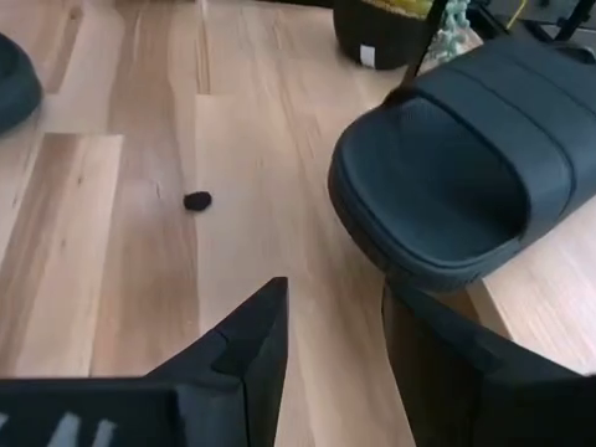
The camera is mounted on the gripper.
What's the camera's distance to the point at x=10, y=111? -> 22.6 centimetres
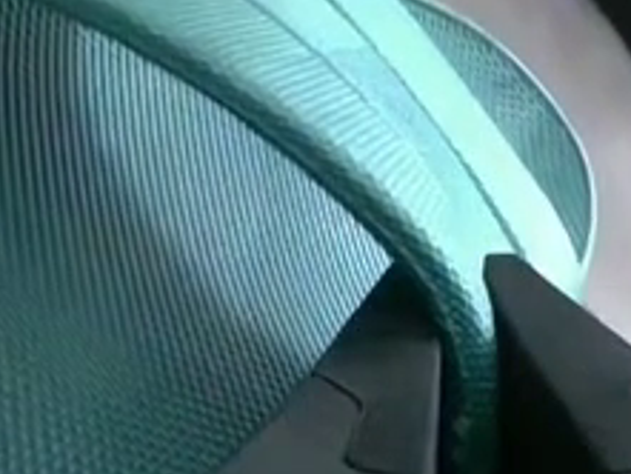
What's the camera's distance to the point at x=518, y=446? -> 8.0 centimetres
